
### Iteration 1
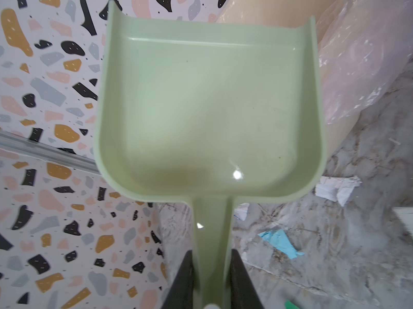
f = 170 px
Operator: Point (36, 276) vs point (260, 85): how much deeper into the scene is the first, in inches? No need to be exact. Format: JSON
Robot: {"estimate_in": 10}

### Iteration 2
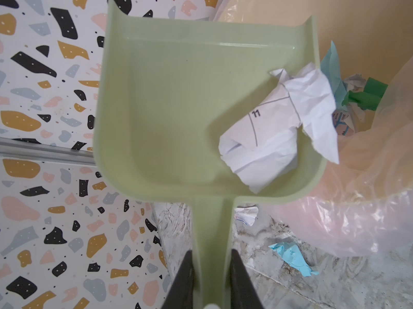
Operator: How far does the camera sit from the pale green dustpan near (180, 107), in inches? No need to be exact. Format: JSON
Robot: {"estimate_in": 5}
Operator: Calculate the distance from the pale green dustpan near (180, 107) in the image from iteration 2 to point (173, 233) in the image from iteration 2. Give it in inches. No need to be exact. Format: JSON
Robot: {"estimate_in": 19}
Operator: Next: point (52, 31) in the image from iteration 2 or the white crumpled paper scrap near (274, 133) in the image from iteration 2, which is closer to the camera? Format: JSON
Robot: {"estimate": "white crumpled paper scrap near (274, 133) in the image from iteration 2"}
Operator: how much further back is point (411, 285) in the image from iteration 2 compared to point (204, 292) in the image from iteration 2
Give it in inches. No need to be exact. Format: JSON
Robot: {"estimate_in": 7}
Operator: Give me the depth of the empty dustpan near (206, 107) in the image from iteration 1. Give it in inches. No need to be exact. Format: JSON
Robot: {"estimate_in": 4}
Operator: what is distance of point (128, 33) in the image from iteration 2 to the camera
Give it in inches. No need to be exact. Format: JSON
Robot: {"estimate_in": 5}
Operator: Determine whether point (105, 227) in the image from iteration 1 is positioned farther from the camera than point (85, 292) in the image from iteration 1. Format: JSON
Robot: {"estimate": true}
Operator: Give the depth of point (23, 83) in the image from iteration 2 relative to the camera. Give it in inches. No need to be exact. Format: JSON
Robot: {"estimate_in": 14}
